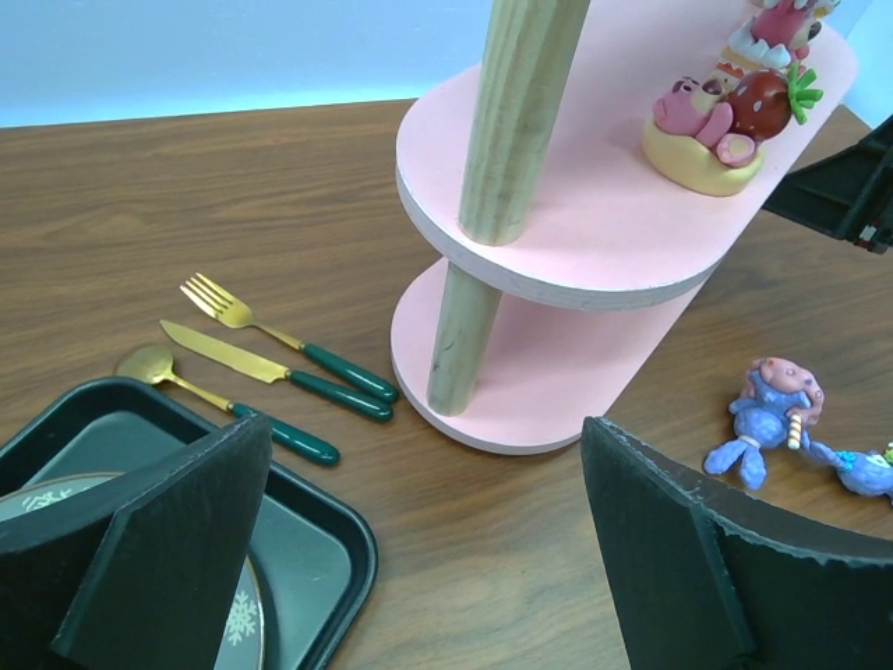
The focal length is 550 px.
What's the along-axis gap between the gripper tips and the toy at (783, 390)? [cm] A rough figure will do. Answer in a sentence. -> The along-axis distance from the fingertips to the toy at (783, 390) works out to 15 cm.
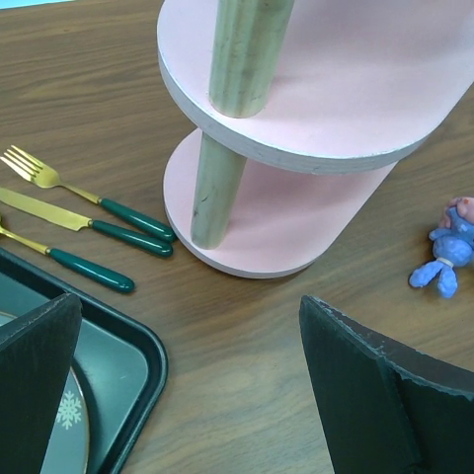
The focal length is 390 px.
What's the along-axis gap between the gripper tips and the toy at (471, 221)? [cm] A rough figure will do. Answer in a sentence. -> The along-axis distance from the fingertips to the toy at (471, 221) works out to 16 cm.
